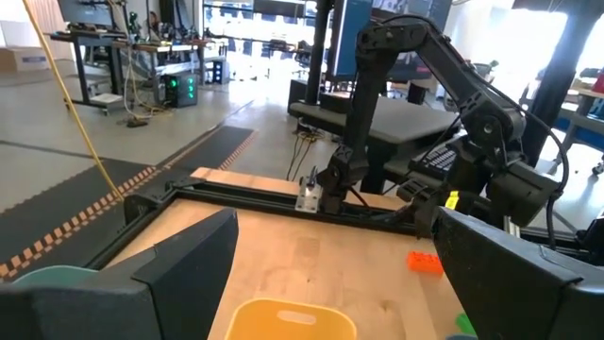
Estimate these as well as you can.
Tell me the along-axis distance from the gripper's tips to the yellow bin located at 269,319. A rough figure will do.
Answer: 20 centimetres
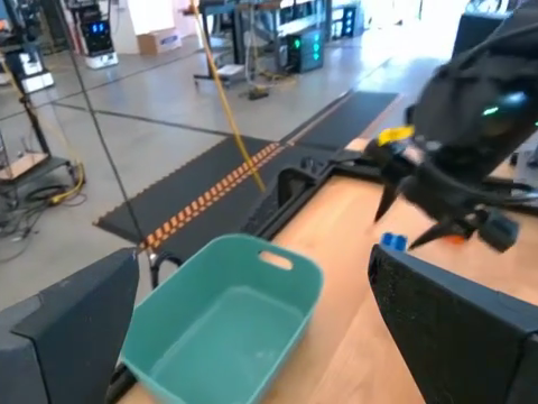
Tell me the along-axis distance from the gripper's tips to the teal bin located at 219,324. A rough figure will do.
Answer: 26 centimetres
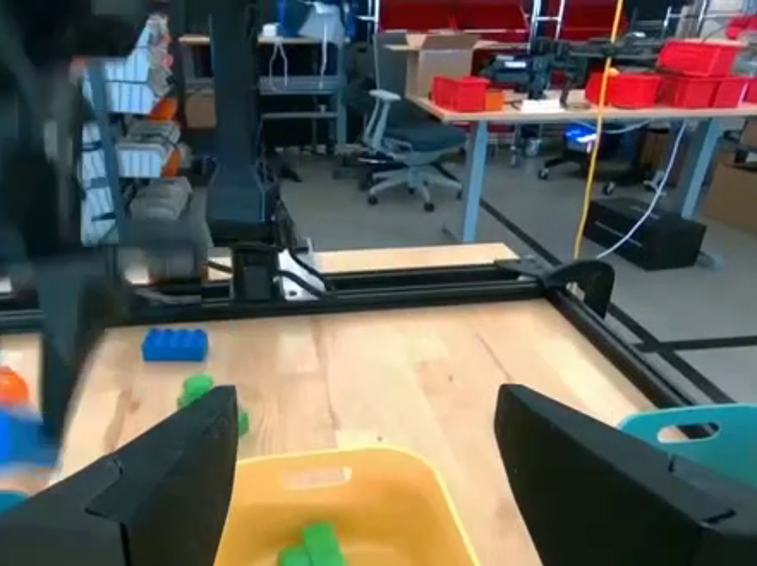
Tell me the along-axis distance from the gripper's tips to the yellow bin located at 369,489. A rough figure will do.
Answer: 20 centimetres
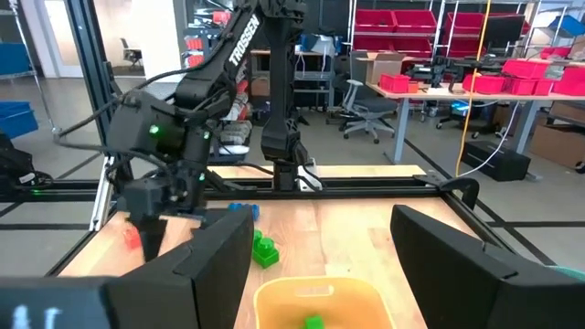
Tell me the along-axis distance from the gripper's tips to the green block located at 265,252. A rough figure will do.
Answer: 29 centimetres
